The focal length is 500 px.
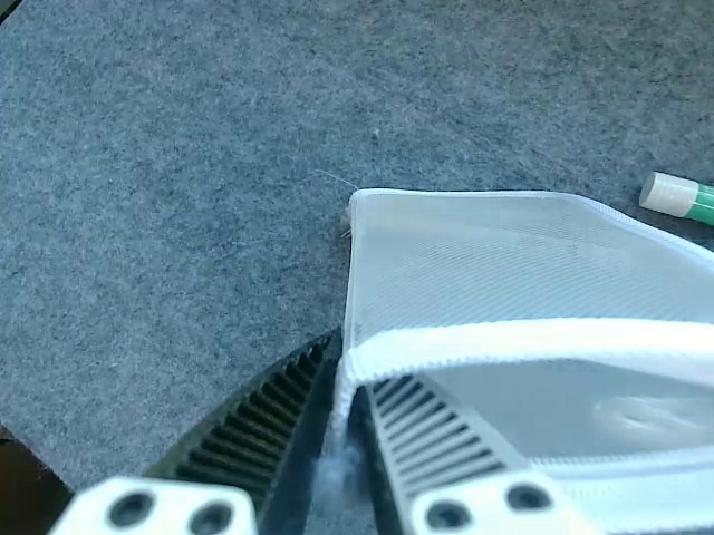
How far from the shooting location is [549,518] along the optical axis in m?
0.072

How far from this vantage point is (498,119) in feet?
1.032

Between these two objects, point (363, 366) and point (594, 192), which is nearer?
point (363, 366)

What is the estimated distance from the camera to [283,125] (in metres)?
0.331

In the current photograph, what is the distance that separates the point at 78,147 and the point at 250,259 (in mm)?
150

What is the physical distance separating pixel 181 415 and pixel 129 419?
30mm

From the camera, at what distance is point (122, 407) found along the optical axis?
292 millimetres

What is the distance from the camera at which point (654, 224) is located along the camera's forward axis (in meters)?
0.282

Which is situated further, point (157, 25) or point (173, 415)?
point (157, 25)

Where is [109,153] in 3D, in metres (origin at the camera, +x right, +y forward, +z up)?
(-0.167, 0.340, 0.077)

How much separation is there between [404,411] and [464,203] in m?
0.206

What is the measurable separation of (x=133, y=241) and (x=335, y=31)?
0.636 ft

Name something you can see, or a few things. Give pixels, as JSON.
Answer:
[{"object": "mesh pouch", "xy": [523, 280]}]

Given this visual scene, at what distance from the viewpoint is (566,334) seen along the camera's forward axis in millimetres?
102

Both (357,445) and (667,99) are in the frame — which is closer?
(357,445)

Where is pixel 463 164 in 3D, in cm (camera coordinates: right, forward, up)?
(6.4, 30.9, 6.3)

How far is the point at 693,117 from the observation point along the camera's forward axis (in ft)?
0.986

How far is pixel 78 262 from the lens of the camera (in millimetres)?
320
